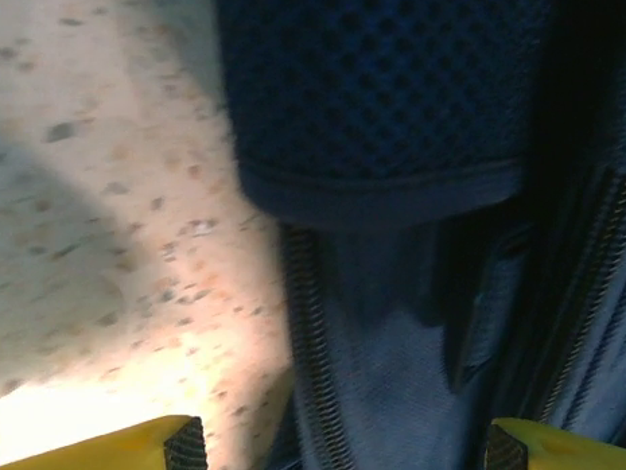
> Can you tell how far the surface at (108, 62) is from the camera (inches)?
~3.4 inches
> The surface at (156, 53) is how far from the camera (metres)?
~0.090 metres
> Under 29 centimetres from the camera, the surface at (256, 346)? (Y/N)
Y
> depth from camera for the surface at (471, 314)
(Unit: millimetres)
~110 millimetres
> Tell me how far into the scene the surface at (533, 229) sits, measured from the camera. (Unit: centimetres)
~10.3 centimetres
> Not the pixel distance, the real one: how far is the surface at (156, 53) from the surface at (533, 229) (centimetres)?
~7.8 centimetres
